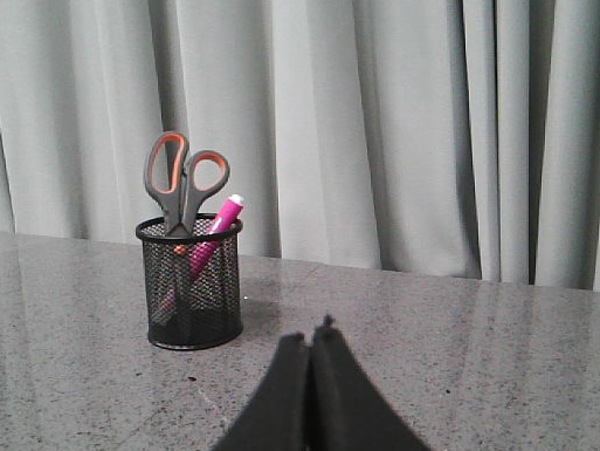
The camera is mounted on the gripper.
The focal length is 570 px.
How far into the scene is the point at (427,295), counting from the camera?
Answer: 59.0 cm
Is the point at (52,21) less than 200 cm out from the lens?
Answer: yes
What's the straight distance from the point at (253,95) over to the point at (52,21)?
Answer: 31.1 cm
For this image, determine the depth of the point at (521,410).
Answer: 38.0 cm
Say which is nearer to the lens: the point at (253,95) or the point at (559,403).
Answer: the point at (559,403)
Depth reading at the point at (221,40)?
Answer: 69.3 cm
